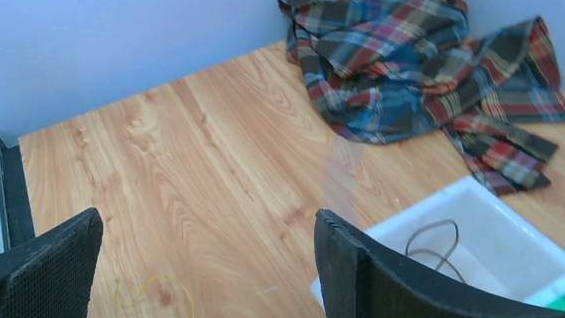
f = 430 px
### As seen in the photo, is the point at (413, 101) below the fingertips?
no

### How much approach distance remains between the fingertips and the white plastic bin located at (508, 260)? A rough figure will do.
around 10 cm

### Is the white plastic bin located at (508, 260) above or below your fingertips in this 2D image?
below

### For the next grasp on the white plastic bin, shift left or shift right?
right

